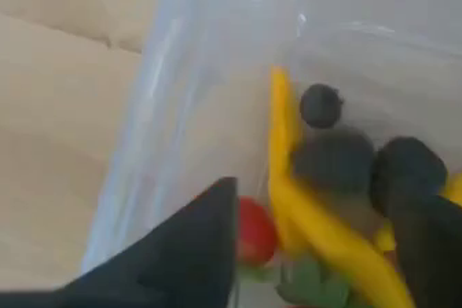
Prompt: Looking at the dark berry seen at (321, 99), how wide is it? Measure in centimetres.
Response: roughly 1.5 centimetres

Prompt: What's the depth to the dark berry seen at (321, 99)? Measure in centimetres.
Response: roughly 15.9 centimetres

